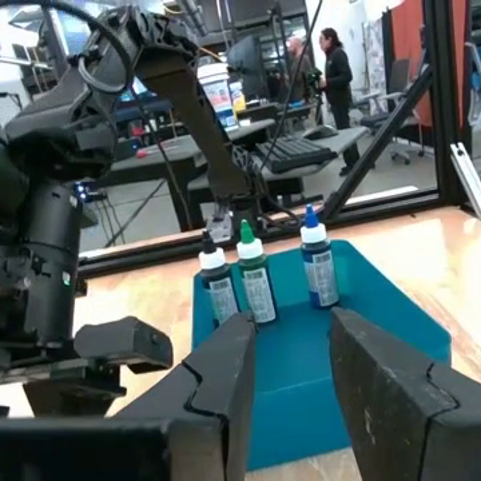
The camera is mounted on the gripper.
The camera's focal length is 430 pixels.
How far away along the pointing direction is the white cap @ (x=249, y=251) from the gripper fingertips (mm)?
348

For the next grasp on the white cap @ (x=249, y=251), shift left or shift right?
left

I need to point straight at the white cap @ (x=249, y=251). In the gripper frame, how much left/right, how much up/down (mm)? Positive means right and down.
-11, 114

